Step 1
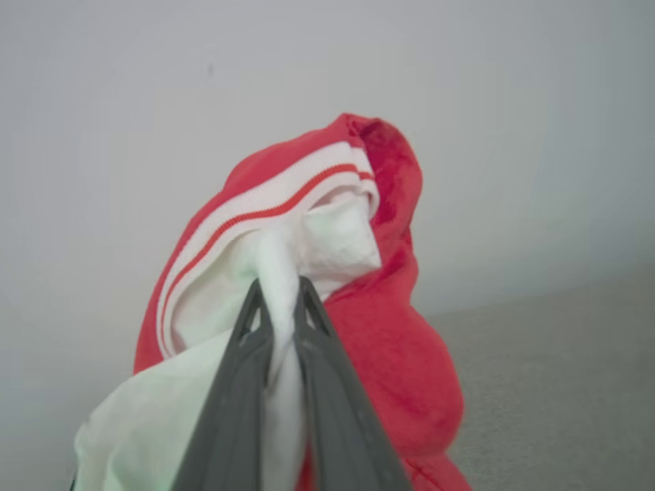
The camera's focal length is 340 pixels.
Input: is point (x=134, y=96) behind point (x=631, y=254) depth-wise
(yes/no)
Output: no
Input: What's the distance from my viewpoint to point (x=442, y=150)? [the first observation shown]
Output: about 451 millimeters
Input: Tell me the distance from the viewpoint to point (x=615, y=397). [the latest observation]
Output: about 359 millimeters
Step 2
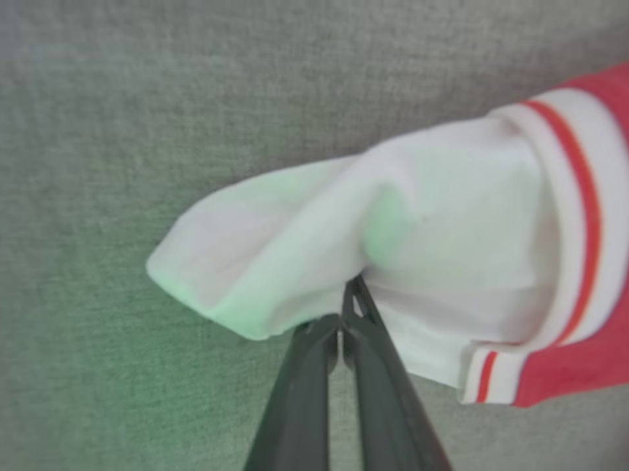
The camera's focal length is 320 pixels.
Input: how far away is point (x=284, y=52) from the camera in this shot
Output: about 82 millimeters
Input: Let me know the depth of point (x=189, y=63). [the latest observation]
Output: about 80 millimeters
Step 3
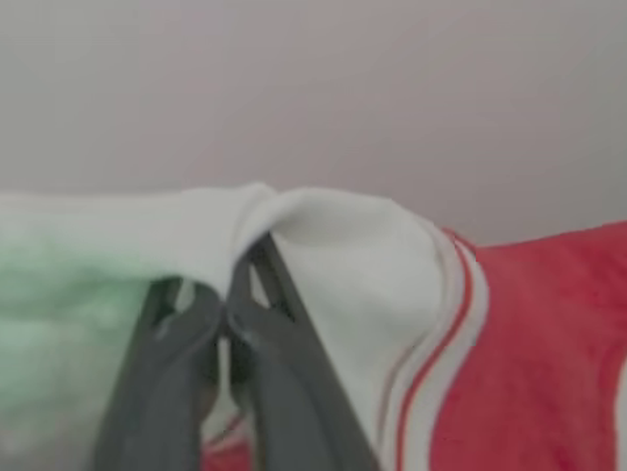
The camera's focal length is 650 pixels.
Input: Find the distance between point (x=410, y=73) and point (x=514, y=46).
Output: about 60 millimeters
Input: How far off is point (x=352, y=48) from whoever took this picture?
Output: about 301 millimeters
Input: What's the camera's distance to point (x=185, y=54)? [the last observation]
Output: about 270 millimeters
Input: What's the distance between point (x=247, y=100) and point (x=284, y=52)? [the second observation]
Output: about 16 millimeters
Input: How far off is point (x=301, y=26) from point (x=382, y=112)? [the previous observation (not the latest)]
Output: about 30 millimeters
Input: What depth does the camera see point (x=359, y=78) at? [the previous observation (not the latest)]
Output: about 86 millimeters
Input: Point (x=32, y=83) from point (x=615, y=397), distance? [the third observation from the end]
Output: about 705 millimeters
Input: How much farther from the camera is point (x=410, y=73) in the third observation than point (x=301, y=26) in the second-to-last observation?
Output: 231 millimeters
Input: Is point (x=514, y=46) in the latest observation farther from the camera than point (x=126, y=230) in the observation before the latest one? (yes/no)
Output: yes
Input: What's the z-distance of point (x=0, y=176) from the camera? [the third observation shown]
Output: about 267 millimeters
